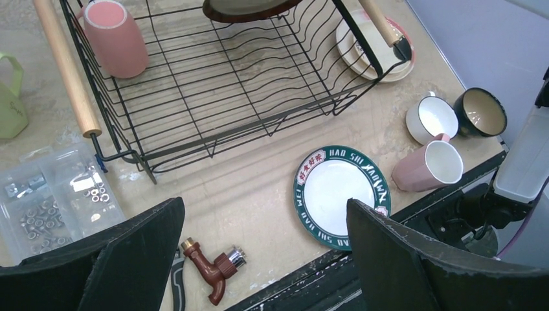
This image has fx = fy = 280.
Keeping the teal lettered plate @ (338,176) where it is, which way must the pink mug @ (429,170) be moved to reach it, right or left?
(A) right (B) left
B
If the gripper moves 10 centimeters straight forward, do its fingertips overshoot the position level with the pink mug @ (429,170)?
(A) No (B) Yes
A
